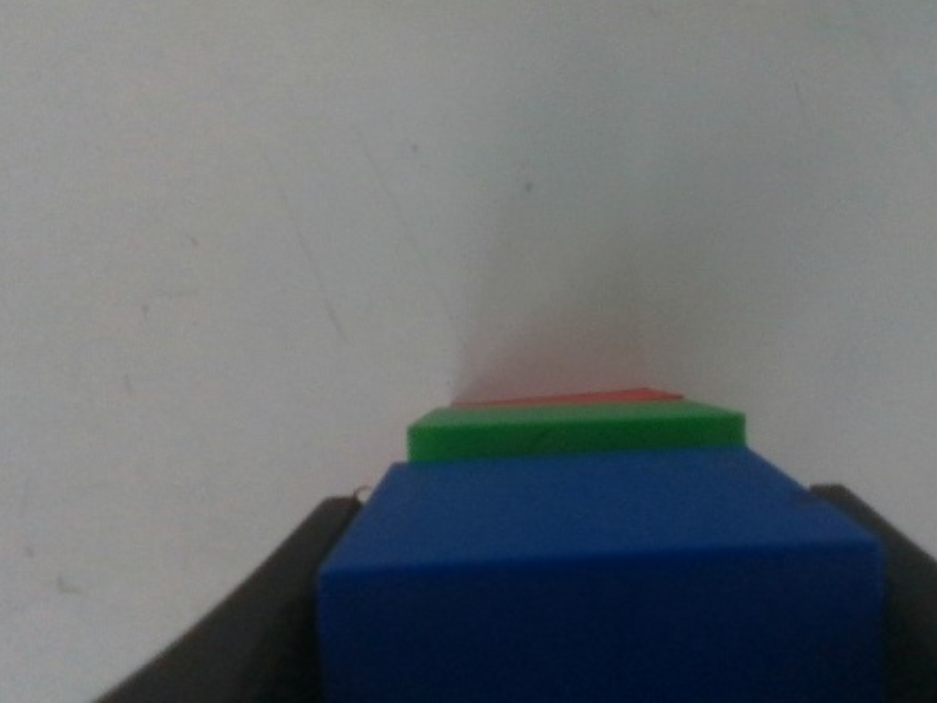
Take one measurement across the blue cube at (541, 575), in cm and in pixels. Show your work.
Actual size ≈ 5.5 cm
Endpoints: (320, 575), (880, 575)
Size in the image = 880 - 320 = 560 px
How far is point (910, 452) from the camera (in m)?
0.243
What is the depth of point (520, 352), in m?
0.237
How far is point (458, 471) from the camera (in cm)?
19.5
